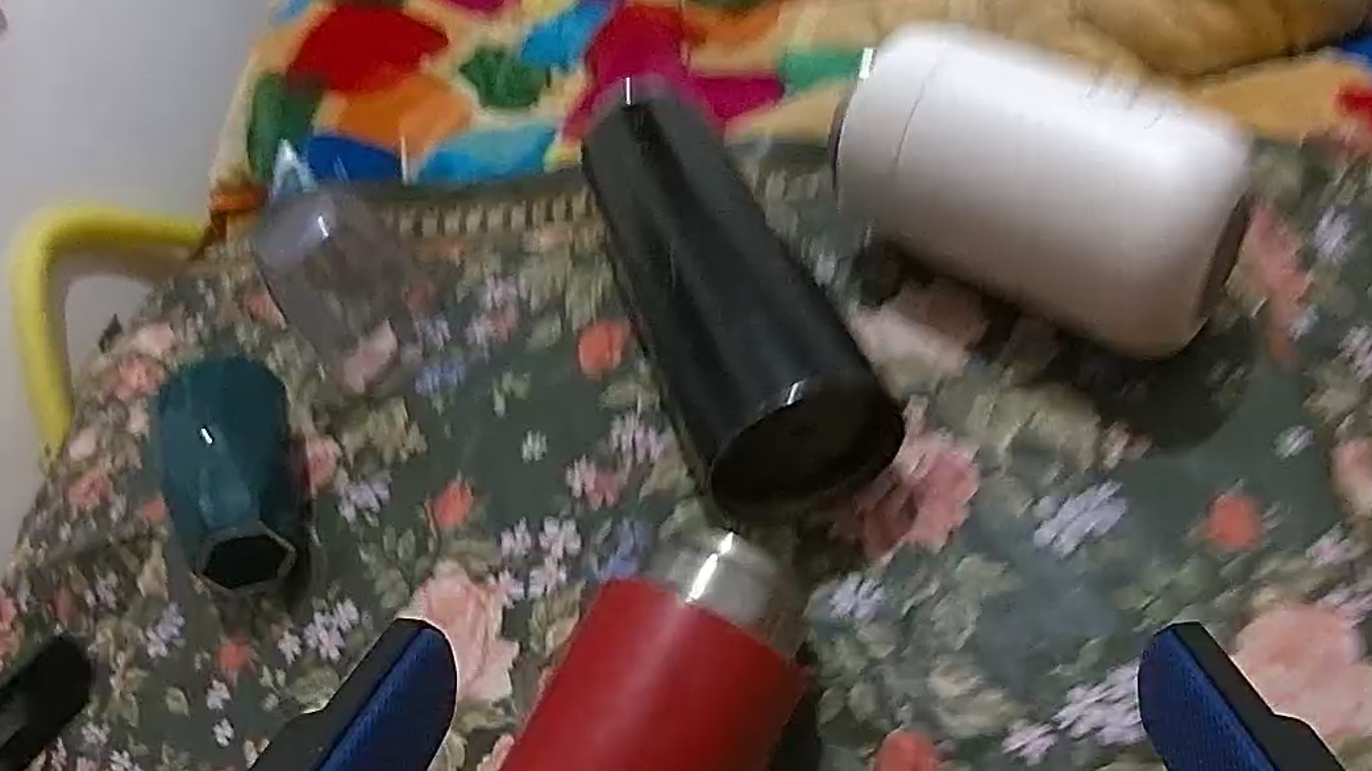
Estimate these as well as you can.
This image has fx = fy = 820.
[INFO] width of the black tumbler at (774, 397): 5.4 centimetres.
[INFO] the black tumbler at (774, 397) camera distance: 20.8 centimetres.
